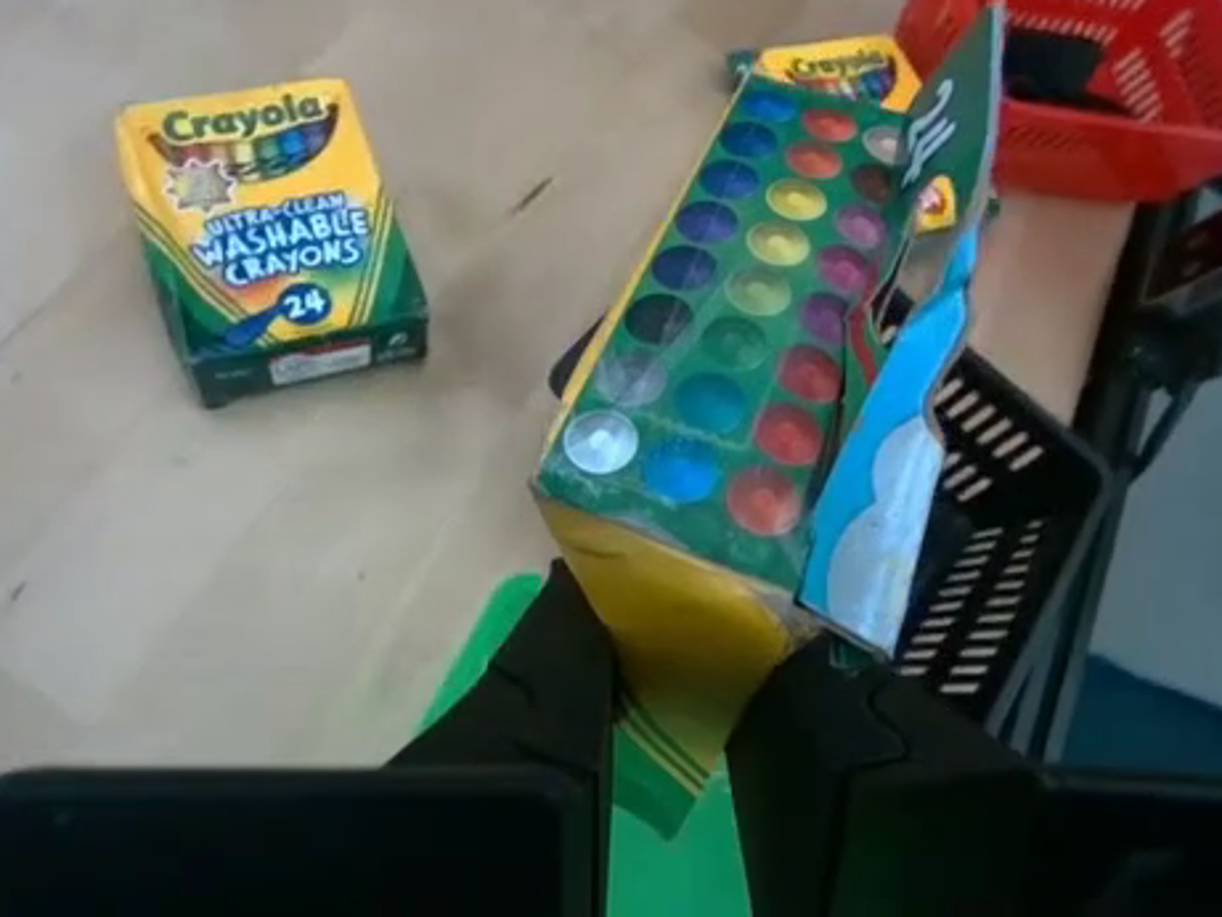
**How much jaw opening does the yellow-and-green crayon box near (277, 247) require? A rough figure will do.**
approx. 8 centimetres

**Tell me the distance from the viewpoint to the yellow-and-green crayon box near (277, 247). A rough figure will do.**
approx. 27 centimetres

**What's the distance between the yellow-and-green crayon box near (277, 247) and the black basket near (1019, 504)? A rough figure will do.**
approx. 27 centimetres

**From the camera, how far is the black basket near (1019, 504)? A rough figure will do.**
approx. 30 centimetres

